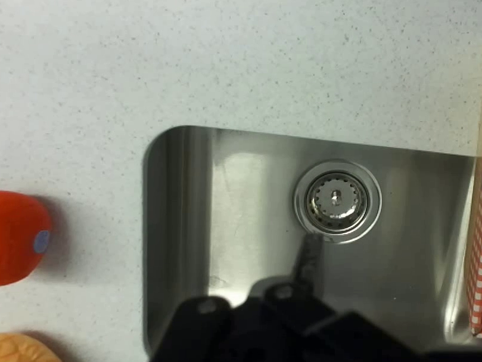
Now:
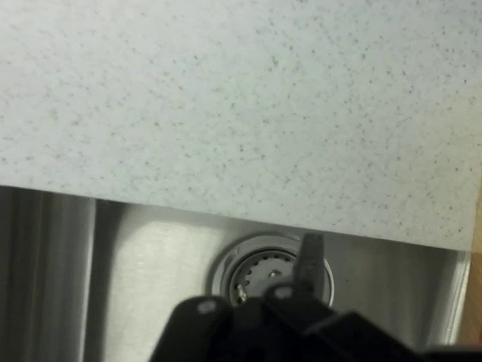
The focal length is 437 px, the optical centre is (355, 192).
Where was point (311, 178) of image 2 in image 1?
[371, 112]
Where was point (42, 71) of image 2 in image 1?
[208, 54]
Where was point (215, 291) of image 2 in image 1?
[296, 205]
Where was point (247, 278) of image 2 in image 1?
[317, 195]
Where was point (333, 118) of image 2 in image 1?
[384, 73]
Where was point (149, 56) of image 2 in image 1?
[270, 40]
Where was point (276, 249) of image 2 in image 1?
[338, 172]
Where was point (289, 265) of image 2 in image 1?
[347, 185]
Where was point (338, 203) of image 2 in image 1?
[389, 128]
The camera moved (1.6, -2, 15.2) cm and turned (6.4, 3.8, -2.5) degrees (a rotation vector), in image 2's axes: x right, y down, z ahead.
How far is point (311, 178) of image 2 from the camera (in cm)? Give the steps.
Match in image 1: (371, 112)
Lens distortion: small
Corrected for the turn = (371, 112) rotated by (-6.4, -3.8, 2.5) degrees = (344, 162)
Shift in x = 344 - 311 = 33 px
Pixels from centre = 344 - 355 = -11 px
Depth = (focal length * move right - pixels from centre * move ahead) / shift = (437 * 1.6 - (-11) * 15.2) / 33 = (699.2 - (-167.2)) / 33 = 866.4 / 33 = 26.3 cm
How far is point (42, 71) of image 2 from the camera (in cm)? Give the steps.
Match in image 1: (208, 54)
Lens distortion: small
Corrected for the turn = (208, 54) rotated by (-6.4, -3.8, 2.5) degrees = (185, 97)
Shift in x = 185 - 42 = 143 px
Pixels from centre = 185 - 355 = -170 px
Depth = (focal length * move right - pixels from centre * move ahead) / shift = (437 * 1.6 - (-170) * 15.2) / 143 = (699.2 - (-2584)) / 143 = 3283.2 / 143 = 23.0 cm
